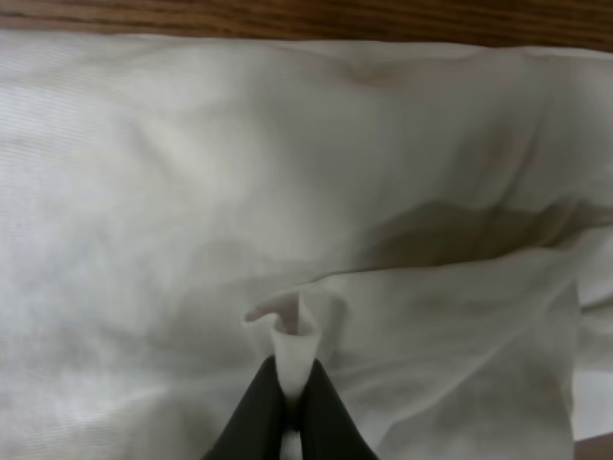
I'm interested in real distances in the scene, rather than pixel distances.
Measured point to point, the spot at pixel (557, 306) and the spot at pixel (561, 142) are 5 centimetres apart.
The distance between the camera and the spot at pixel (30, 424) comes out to 10 centimetres.
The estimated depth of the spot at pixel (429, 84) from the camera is 10 centimetres.
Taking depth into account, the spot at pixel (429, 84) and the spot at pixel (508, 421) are 10 centimetres apart.
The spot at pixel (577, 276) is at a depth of 13 centimetres.
